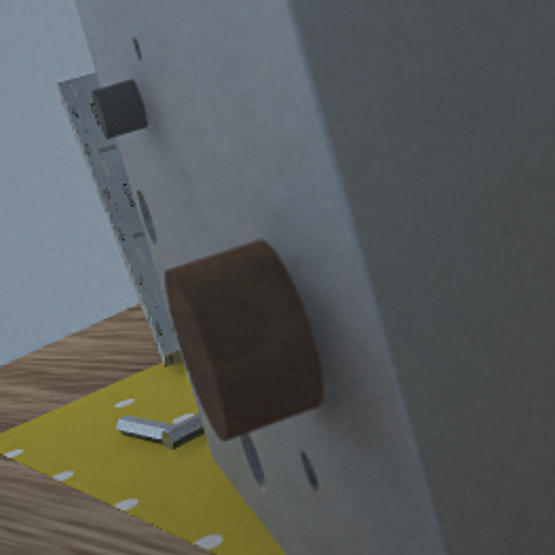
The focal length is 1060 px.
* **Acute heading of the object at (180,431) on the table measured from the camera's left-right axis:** 51°
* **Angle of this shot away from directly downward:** 79°
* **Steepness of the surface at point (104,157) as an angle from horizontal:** 52°
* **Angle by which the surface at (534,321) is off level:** 90°
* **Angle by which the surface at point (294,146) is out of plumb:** 0°
